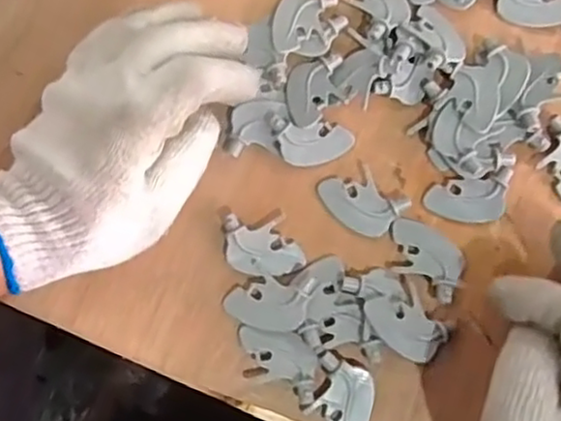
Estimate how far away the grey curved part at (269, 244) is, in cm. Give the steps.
Edge pixels: (224, 255), (305, 256)
Actual size ≈ 4.5 cm
Apparent size = √((305 - 224)² + (256 - 255)²) = 81 px
Focal length ≈ 670 px
Distance = focal length × actual size / apparent size = 670 × 4.5 / 81 = 37.2 cm
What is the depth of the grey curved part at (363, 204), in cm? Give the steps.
Edge pixels: (322, 180), (387, 232)
Actual size ≈ 4.7 cm
Apparent size = √((387 - 322)² + (232 - 180)²) = 83 px
Distance = focal length × actual size / apparent size = 670 × 4.7 / 83 = 37.9 cm
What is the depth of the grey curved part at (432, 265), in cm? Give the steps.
Edge pixels: (390, 229), (460, 277)
Actual size ≈ 4.7 cm
Apparent size = √((460 - 390)² + (277 - 229)²) = 85 px
Distance = focal length × actual size / apparent size = 670 × 4.7 / 85 = 37.0 cm
